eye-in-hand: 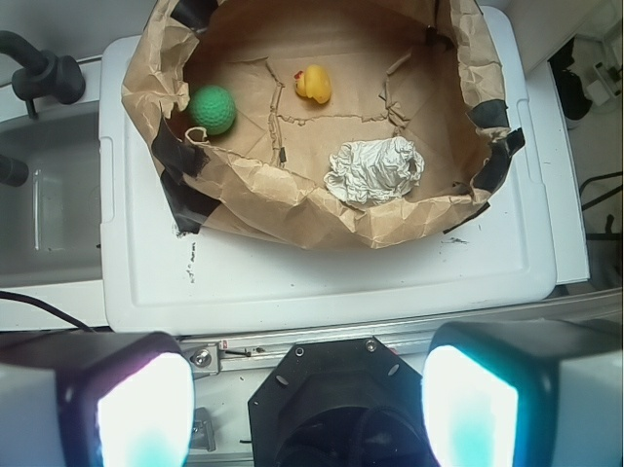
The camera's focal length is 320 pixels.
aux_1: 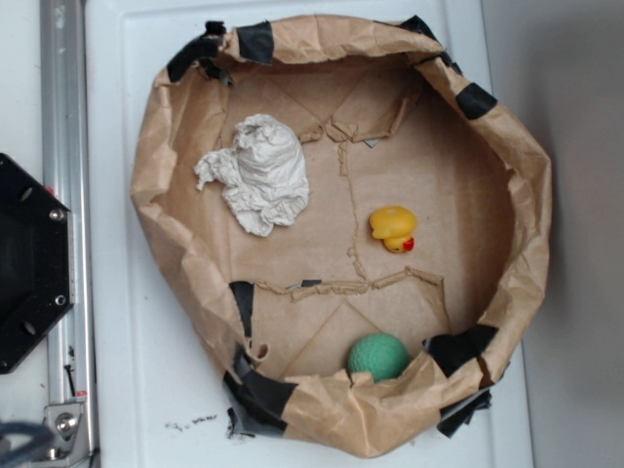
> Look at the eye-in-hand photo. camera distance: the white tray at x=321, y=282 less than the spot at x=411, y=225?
no
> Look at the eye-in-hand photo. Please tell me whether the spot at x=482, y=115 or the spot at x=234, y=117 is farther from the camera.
The spot at x=234, y=117 is the more distant one.
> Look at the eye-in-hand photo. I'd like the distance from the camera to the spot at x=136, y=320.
That's 0.287m.
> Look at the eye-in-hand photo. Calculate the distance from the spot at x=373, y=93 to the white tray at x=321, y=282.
Just about 0.184m.
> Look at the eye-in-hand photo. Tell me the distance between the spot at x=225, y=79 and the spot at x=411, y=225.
They're about 0.224m apart.
